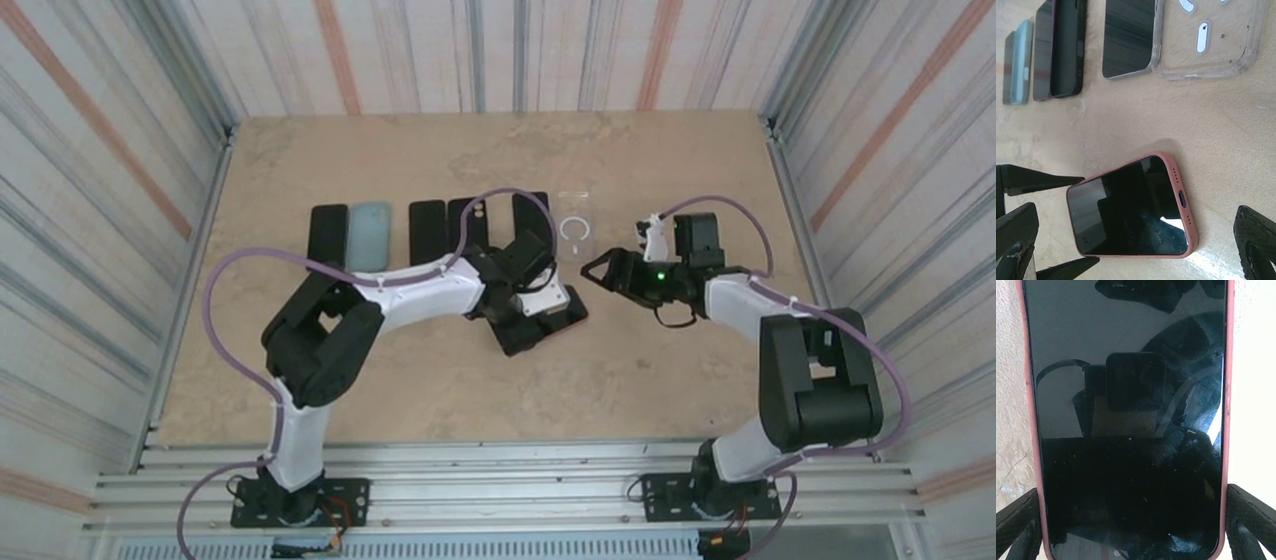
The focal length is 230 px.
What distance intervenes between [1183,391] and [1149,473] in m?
0.032

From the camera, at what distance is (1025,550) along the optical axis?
0.261 feet

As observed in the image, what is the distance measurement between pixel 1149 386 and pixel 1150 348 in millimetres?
13

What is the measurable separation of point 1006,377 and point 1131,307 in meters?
0.061

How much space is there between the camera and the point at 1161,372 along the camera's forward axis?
0.079 metres

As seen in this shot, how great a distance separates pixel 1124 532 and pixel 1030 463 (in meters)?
0.051

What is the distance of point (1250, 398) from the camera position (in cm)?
9.3

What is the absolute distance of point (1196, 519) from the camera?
3.42 inches

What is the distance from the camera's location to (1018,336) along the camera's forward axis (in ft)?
0.302

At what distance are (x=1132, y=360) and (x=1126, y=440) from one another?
0.028m

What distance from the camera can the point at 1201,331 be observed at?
0.078 meters

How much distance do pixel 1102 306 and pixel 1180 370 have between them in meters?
0.034

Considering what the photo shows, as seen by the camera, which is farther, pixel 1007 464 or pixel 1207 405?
pixel 1007 464

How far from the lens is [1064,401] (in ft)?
0.262

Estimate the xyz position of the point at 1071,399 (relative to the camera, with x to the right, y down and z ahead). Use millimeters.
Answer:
(-23, -7, 80)

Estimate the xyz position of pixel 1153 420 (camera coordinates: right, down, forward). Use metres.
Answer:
(0.006, 0.000, 0.081)

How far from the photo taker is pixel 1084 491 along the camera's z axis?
0.278ft

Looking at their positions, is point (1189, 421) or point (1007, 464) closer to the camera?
point (1189, 421)

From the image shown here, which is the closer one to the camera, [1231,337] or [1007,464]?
[1231,337]

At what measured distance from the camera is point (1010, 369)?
94mm

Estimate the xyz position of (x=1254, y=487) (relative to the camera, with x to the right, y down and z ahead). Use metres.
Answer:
(0.051, 0.030, 0.100)
